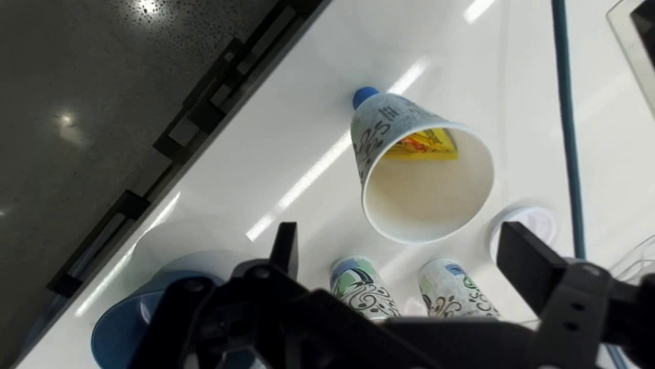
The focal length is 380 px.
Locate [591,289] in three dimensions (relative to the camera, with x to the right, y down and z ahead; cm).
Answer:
(7.2, 2.8, 10.4)

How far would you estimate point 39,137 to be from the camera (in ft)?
3.876

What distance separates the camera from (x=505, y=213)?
1.552 ft

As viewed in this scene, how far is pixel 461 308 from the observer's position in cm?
42.4

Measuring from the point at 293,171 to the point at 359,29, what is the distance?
0.511 feet

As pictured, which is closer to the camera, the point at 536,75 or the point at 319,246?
the point at 536,75

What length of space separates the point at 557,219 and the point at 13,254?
171.4 cm

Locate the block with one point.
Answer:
[365, 96]

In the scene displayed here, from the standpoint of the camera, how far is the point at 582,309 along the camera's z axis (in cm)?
9.1

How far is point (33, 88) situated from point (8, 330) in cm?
109.3

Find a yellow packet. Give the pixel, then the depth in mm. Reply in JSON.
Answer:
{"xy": [425, 146], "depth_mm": 284}

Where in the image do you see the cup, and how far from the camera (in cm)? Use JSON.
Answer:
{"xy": [372, 136], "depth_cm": 24.6}

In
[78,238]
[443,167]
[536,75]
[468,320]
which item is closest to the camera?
[468,320]

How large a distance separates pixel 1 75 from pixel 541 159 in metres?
1.381

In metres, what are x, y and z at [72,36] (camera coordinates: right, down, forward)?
(-0.721, -0.420, 1.052)

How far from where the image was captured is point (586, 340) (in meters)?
0.080

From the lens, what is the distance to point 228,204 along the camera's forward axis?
0.416 m

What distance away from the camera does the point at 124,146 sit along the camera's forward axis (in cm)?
122.9

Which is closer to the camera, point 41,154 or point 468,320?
point 468,320

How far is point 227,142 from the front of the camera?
37.9 cm
